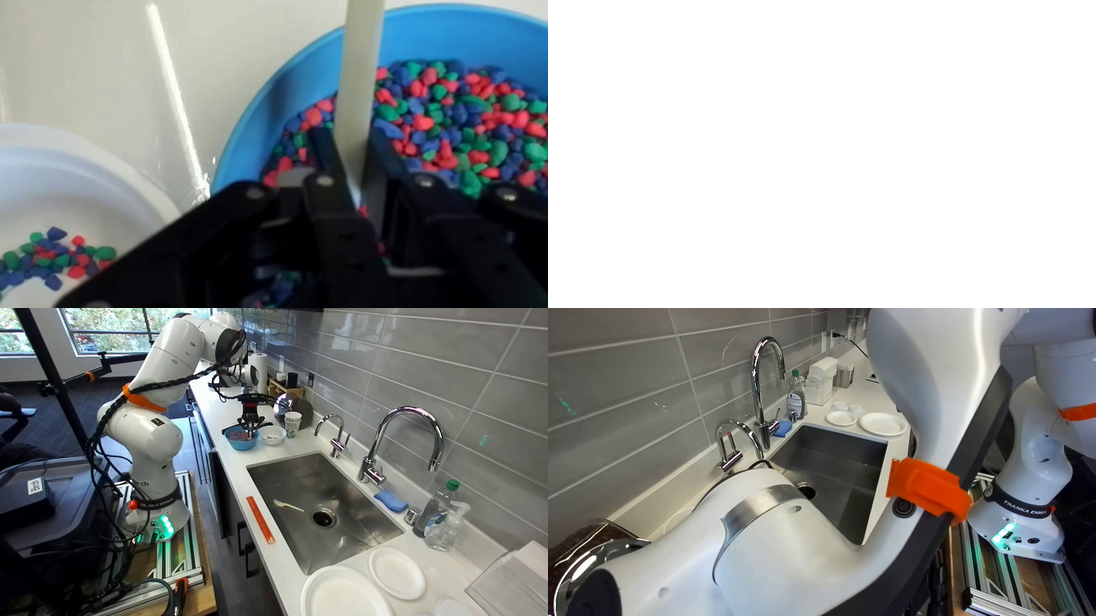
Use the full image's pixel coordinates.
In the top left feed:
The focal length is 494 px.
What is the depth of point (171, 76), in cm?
24.6
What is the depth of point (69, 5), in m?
0.255
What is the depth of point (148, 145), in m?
0.236
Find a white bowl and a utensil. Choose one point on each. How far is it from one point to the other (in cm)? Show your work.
White bowl: at (23, 140), depth ≈ 18.1 cm
Utensil: at (362, 48), depth ≈ 15.3 cm
Difference in the image plane ≈ 12.2 cm
Depth difference = 18.1 − 15.3 = 2.8 cm
Total distance = √(difference in the image plane² + depth difference²) = √(12.2² + 2.8²) = 12.5 cm
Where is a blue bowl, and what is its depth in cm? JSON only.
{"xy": [494, 26], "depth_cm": 18.7}
